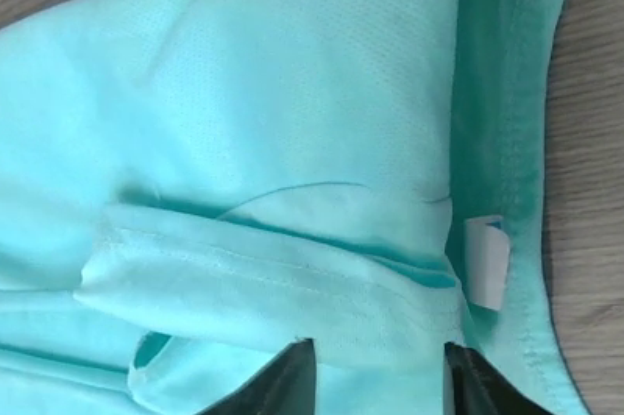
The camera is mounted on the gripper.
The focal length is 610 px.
(1) Is the fingertip distance to the teal cloth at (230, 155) shorter than 0.2 metres?
1: Yes 2: No
Solution: 1
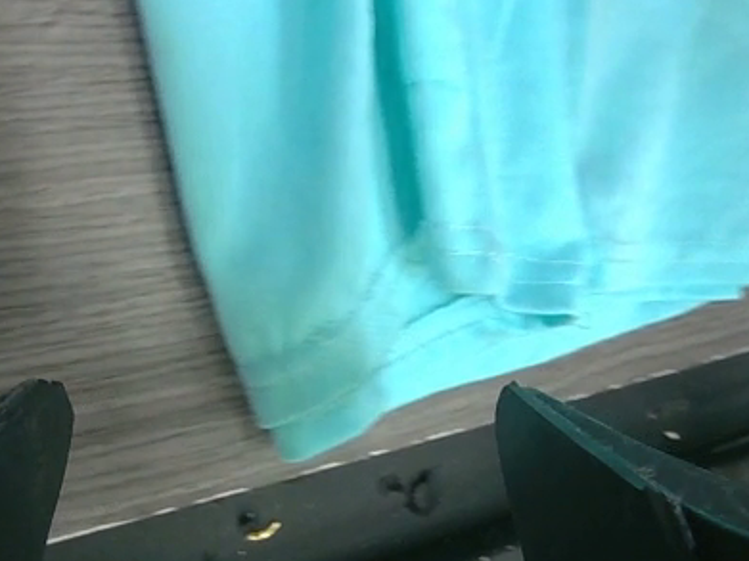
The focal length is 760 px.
(2) Is the fingertip distance to the teal cloth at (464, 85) shorter than 0.05 metres?
1: Yes 2: No
Solution: 2
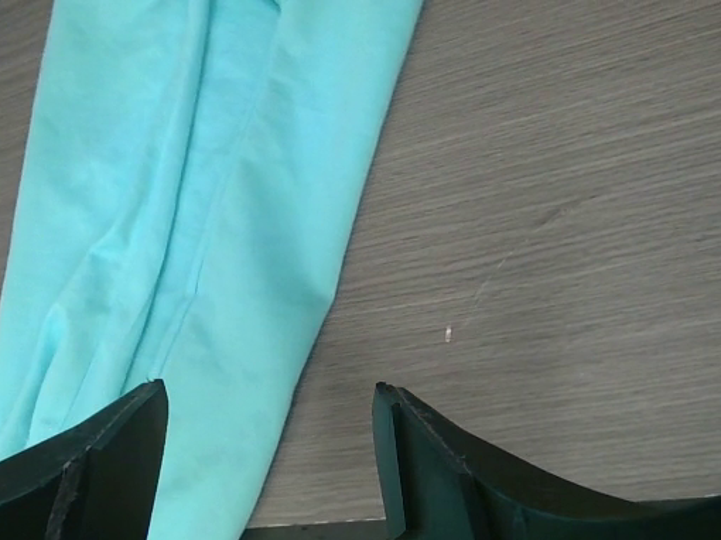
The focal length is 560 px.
(3) Is the fingertip distance to the teal cloth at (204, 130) shorter than 0.14 metres?
1: No 2: Yes
Solution: 1
